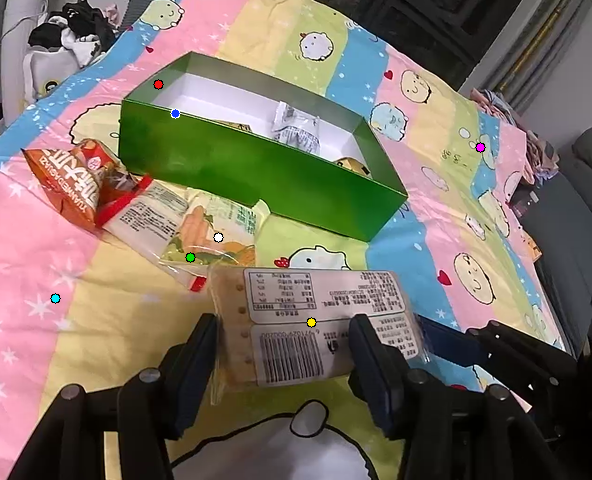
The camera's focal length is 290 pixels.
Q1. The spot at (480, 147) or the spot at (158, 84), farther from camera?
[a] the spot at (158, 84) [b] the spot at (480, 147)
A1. b

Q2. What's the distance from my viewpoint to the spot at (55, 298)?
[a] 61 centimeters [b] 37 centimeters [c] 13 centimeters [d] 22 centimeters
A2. c

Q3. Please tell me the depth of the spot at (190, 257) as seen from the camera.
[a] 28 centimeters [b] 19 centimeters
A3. b

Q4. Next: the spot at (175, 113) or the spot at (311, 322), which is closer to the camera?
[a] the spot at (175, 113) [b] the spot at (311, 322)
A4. b

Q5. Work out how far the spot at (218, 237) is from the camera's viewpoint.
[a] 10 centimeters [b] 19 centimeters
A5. b

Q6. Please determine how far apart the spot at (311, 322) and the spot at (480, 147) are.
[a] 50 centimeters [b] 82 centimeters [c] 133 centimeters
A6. b

